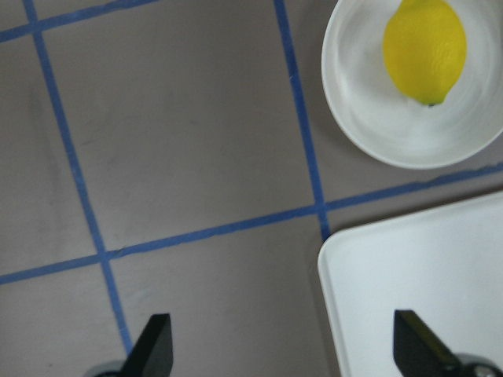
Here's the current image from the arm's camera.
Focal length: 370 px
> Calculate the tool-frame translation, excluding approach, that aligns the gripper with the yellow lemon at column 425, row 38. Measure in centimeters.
Right: 12.9 centimeters; up: 16.4 centimeters
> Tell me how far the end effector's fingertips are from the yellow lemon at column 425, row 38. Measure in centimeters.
Approximately 26.2 centimeters
